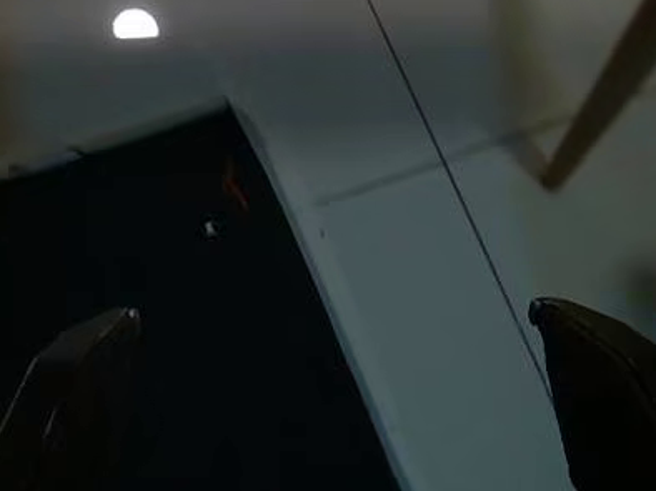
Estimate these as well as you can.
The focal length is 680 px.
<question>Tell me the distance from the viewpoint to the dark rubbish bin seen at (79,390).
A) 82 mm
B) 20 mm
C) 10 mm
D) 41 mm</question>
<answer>A)</answer>
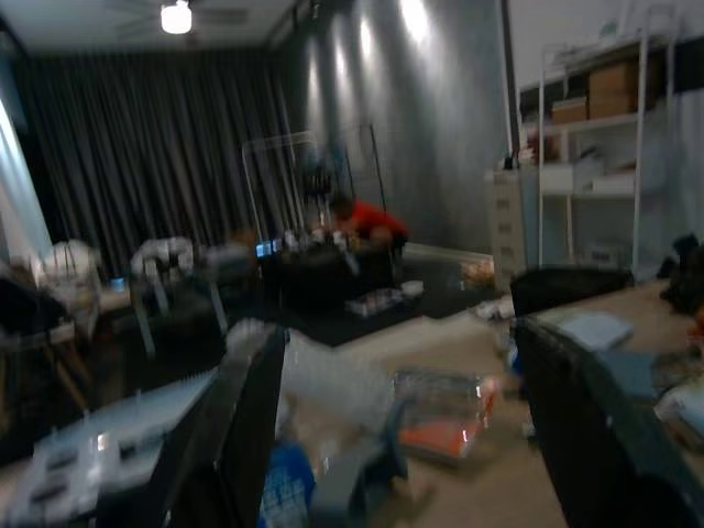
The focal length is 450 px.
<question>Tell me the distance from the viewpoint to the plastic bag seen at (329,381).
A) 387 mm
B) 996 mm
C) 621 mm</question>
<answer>A)</answer>
